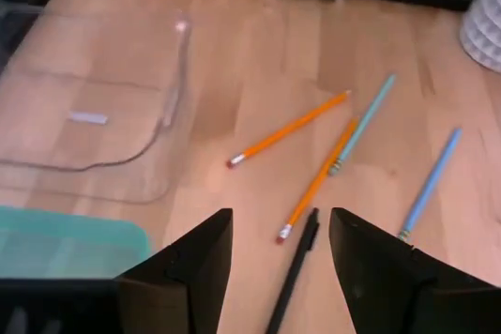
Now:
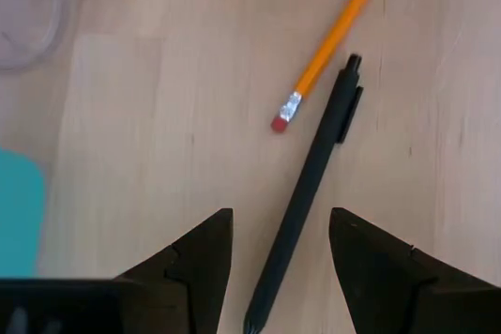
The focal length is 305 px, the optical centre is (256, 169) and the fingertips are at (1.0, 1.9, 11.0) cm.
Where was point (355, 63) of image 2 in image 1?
[316, 211]
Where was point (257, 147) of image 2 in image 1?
[267, 251]
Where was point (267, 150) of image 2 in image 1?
[272, 253]
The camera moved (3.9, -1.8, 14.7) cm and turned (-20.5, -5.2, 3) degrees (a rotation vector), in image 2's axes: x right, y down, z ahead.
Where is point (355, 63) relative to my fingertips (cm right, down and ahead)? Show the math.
Same point in image 1: (316, 211)
Lens distortion: small, but the shift is too small to rely on once the turn is undone
Depth by eye ≈ 14.5 cm
Right of the camera = (x − centre x) × depth / focal length = (355 − 256) × 14.5 / 305 = 4.7 cm
Down from the camera = (y − centre y) × depth / focal length = (63 − 169) × 14.5 / 305 = -5.0 cm
Offset = (right, down, depth) − fingertips = (4.7, -5.0, 14.5) − (1.0, 1.9, 11.0) = (3.7, -6.9, 3.5) cm
Between the fingers? no
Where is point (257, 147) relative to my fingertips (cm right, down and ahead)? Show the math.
Same point in image 1: (267, 251)
Lens distortion: small
With the camera's turn undone = (267, 251) rotated by (20.5, 5.2, -3) degrees = (296, 139)
Shift in x = 296 − 257 = 39 px
Pixels from centre = 296 − 256 = 40 px
Depth = (focal length × move right − pixels from centre × move ahead) / shift = (305 × 3.9 − 40 × 14.7) / 39 = (1189.5 − 588) / 39 = 601.5 / 39 = 15.4 cm
Right of the camera = (x − centre x) × depth / focal length = (257 − 256) × 15.4 / 305 = 0.1 cm
Down from the camera = (y − centre y) × depth / focal length = (147 − 169) × 15.4 / 305 = -1.1 cm
Offset = (right, down, depth) − fingertips = (0.1, -1.1, 15.4) − (1.0, 1.9, 11.0) = (-0.9, -3.0, 4.4) cm
Between the fingers? no
